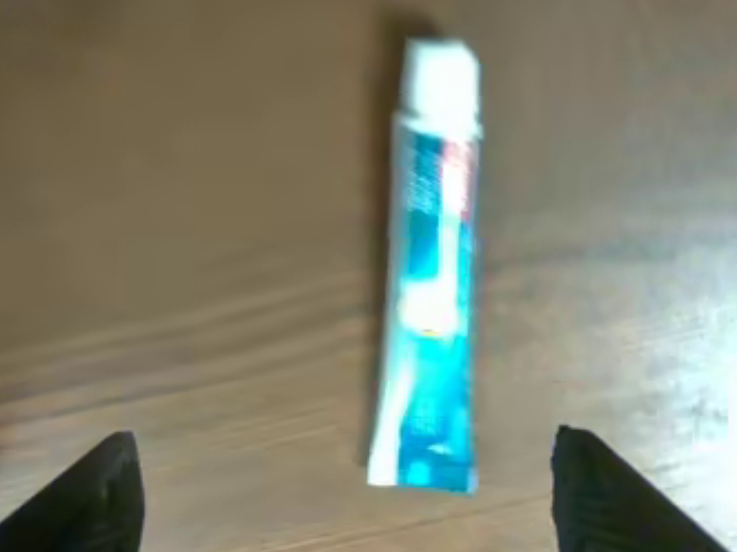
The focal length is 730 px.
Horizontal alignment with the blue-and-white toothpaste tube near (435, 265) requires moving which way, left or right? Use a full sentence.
With the gripper as reference, the blue-and-white toothpaste tube near (435, 265) sits to the right.
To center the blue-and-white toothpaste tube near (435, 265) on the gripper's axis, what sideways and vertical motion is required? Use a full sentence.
The in-plane displacement from the gripper axis to the blue-and-white toothpaste tube near (435, 265) amounts to 29 mm to the right and 29 mm down.
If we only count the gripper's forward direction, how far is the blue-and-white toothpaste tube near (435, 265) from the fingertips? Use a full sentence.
The gripper's remaining advance to be level with the blue-and-white toothpaste tube near (435, 265) is 109 mm.
